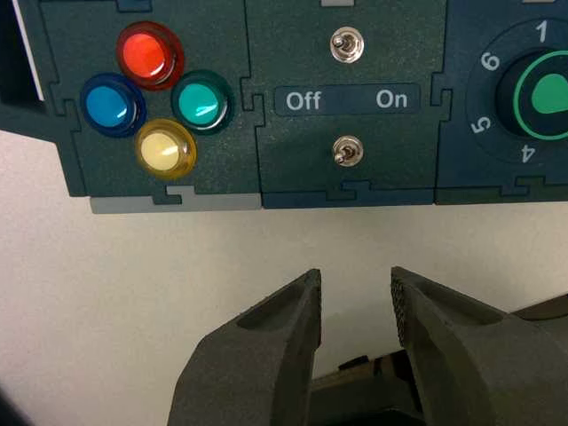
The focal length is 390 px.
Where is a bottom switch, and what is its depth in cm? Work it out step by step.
Position in the image: (346, 150)
Edge pixels: (347, 136), (347, 167)
Span in pixels = 167 - 136 = 31 px
Physical span ~ 1.7 cm
Depth = focal length * physical span / span in pixels = 390 * 1.7 / 31 = 21.4 cm
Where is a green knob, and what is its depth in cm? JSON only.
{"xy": [560, 98], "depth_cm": 18.2}
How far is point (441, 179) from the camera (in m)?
0.216
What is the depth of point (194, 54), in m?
0.193
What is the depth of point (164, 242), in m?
0.323
